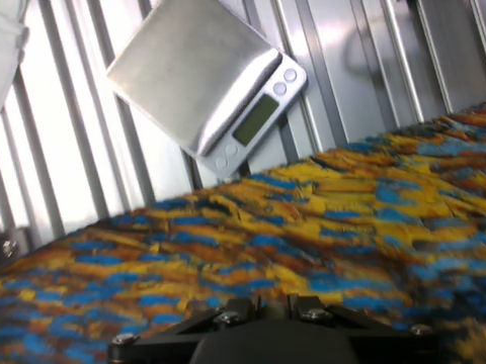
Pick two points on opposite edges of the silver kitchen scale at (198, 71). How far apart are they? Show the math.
True size ≈ 12.4 cm
Opposite edges: (140, 28), (269, 129)
Size in the image = sqrt((269 - 140)^2 + (129 - 28)^2) = 164 px
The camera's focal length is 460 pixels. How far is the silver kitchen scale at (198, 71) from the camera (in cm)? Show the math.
Depth = focal length * true size / size in the image = 460 * 12.4 / 164 = 34.8 cm
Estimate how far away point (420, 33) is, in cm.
34.6
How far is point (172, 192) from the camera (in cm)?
36.2
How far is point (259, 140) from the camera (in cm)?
35.6
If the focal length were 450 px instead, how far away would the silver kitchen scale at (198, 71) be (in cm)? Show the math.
Depth = focal length * true size / size in the image = 450 * 12.4 / 164 = 34.0 cm
